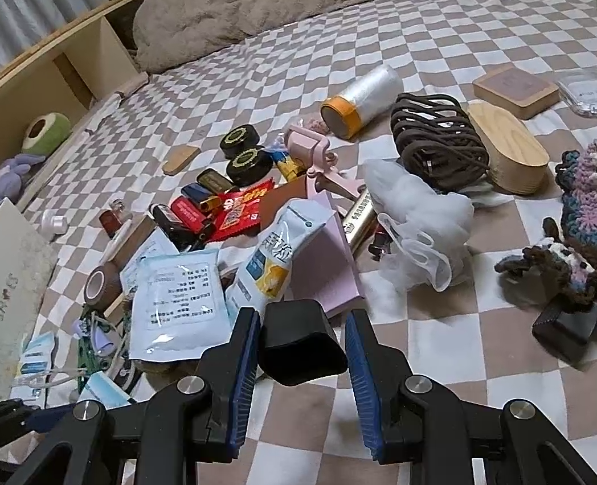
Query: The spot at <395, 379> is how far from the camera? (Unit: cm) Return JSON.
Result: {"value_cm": 8.2}
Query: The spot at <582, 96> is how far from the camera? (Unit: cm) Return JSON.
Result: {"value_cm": 22.7}
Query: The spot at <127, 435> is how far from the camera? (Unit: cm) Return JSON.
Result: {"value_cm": 6.5}
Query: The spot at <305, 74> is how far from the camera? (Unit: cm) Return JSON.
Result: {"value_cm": 48.9}
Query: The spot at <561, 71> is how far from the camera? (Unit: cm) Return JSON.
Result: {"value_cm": 26.6}
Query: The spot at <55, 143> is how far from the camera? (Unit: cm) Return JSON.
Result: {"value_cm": 77.6}
